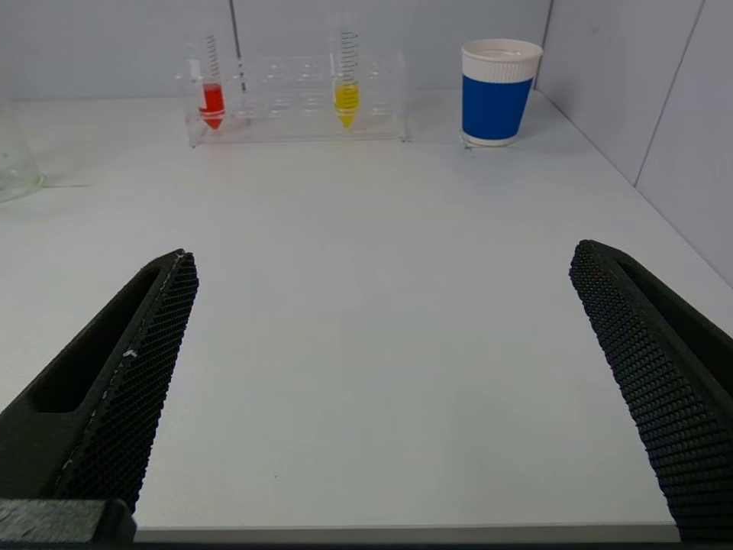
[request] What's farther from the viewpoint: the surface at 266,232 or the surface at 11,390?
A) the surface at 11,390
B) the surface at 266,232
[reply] B
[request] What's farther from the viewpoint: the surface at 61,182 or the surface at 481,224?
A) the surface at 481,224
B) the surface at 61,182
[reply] B
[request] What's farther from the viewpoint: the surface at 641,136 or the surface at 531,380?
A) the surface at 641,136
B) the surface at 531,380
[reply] A
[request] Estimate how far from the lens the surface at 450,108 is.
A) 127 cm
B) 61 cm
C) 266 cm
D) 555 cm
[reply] B
